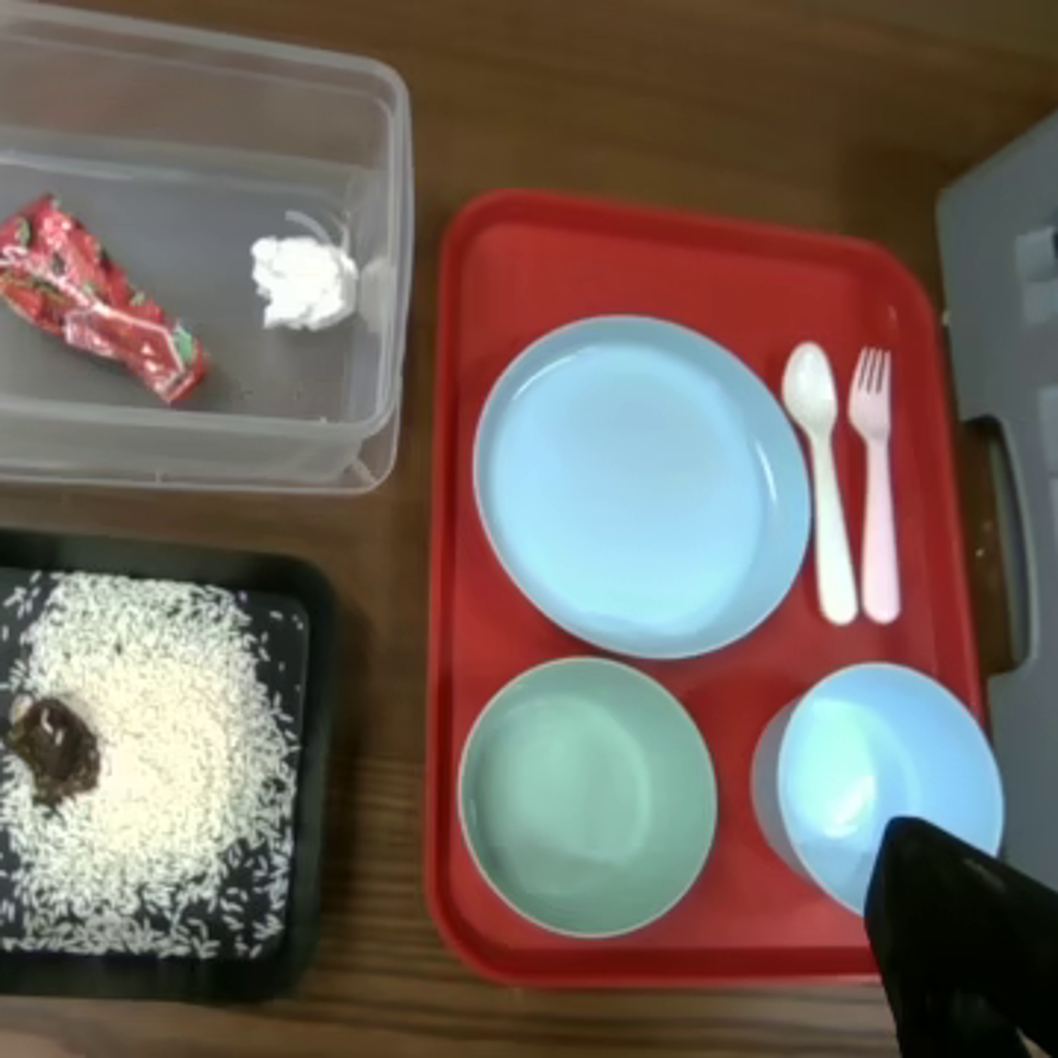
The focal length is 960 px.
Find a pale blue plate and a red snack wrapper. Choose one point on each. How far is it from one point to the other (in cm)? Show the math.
Pale blue plate: at (639, 468), depth ≈ 51.2 cm
Red snack wrapper: at (45, 268), depth ≈ 47.1 cm
Gap across the image ≈ 31.9 cm
Depth gap = 51.2 - 47.1 = 4.1 cm
Distance = √(gap across the image² + depth gap²) = √(31.9² + 4.1²) = 32.2 cm
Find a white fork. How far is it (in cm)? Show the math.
Location: (868, 401)
Opposite edges: (868, 348), (881, 621)
Apparent span = √((881 - 868)² + (621 - 348)²) = 273 px
True span ≈ 15.9 cm
Distance = focal length · true span / apparent span = 960 · 15.9 / 273 = 55.9 cm
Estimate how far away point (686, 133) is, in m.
0.584
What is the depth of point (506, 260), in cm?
53.2
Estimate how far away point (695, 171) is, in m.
0.578
